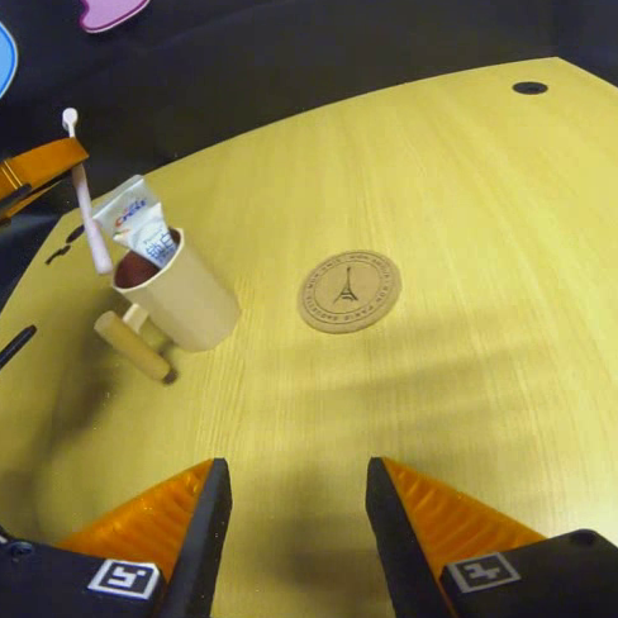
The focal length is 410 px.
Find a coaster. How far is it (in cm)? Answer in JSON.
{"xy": [351, 286], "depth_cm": 34.8}
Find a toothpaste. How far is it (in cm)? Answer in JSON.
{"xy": [131, 223], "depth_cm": 29.6}
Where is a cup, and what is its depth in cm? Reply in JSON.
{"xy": [181, 299], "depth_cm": 32.5}
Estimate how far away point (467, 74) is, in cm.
55.1
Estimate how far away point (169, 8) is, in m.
0.45
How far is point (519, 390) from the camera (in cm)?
22.1
